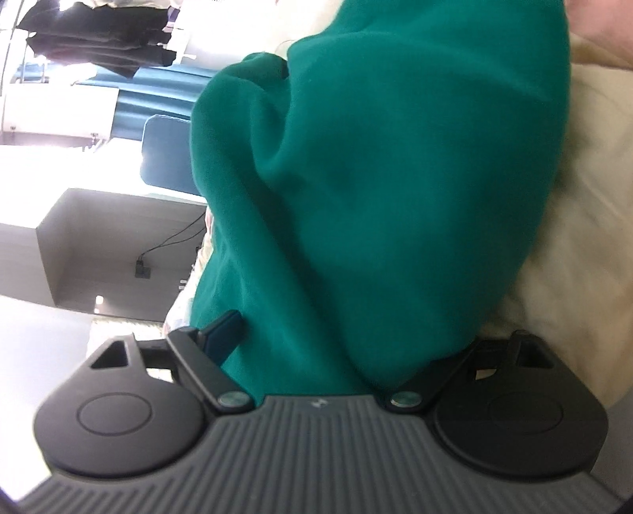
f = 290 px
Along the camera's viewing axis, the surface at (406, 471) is 1.5 inches out.
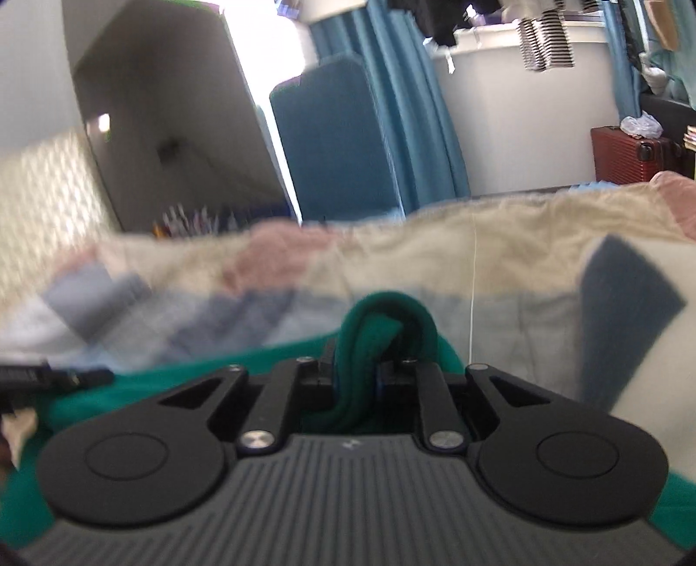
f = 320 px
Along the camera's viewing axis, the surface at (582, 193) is 11.6 inches out.
